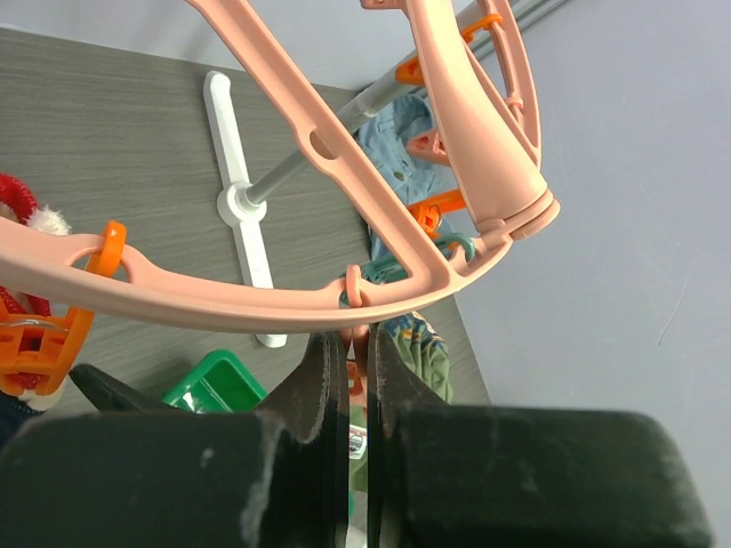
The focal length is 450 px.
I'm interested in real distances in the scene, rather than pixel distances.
point-to-point distance point (543,320)–point (525,272) - 9.6cm
farther target (point (525,272), point (80,27)) - point (525,272)
distance camera to point (350,322) - 12.0cm
point (547,246) camera range - 81.2cm
